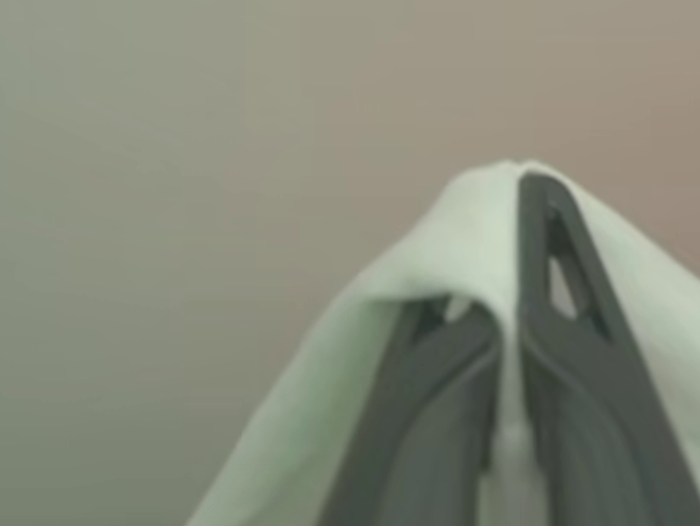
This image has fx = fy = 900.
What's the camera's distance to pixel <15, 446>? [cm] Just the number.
57.0

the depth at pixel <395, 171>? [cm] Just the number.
45.8

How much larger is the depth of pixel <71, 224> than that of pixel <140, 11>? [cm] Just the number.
6.6

